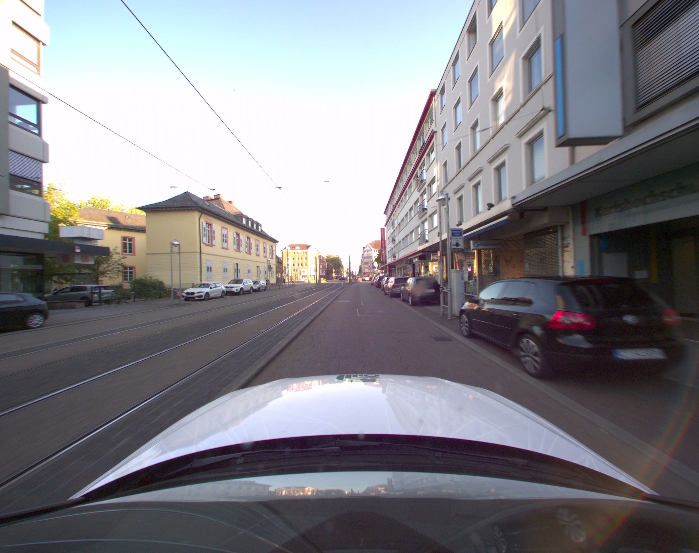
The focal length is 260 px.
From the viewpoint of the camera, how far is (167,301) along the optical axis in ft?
67.3

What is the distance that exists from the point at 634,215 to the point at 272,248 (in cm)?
4973

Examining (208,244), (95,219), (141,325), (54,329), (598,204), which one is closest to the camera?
(598,204)

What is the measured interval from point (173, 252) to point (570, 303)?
31629 millimetres

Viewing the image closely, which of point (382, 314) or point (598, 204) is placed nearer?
point (598, 204)

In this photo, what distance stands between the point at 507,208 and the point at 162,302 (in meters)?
23.5

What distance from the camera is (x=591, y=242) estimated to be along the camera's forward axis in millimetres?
7384

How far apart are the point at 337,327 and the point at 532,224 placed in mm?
7274

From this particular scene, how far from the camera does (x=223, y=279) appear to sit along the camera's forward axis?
31879 millimetres

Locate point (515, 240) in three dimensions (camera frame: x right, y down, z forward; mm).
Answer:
(7817, -1623, 12703)

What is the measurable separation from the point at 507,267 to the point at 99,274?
33.8m

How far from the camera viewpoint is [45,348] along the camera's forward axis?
6.00m

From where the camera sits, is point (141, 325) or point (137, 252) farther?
point (137, 252)

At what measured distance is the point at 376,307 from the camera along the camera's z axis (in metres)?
12.8

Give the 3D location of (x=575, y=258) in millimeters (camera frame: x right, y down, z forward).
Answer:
(6642, -479, 7877)

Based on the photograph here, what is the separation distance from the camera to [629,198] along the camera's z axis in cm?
626

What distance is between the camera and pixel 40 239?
1385 cm

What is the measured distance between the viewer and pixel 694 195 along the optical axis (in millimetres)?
5050

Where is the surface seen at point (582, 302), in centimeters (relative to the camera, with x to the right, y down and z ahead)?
(310, 37, 357)

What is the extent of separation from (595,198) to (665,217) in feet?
5.93

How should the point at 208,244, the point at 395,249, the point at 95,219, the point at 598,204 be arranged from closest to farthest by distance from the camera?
the point at 598,204, the point at 208,244, the point at 95,219, the point at 395,249

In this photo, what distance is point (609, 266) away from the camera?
289 inches

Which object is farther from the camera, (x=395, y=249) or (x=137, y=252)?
(x=395, y=249)
